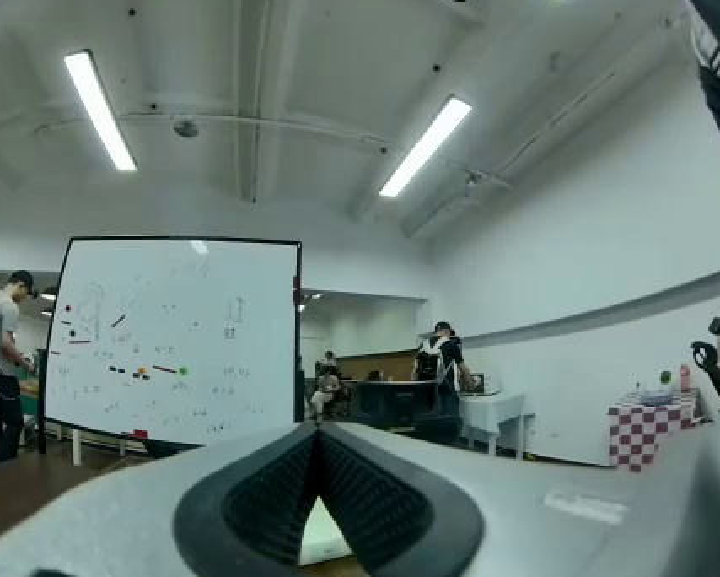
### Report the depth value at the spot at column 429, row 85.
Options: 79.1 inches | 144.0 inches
79.1 inches

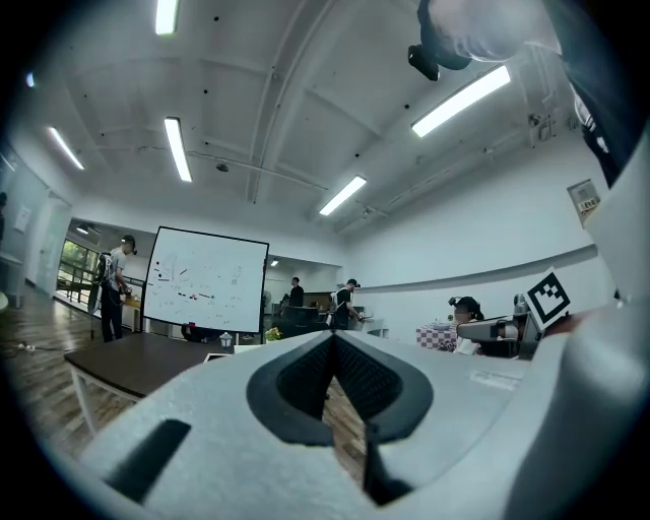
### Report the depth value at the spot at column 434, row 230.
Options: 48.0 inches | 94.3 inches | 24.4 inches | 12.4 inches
94.3 inches

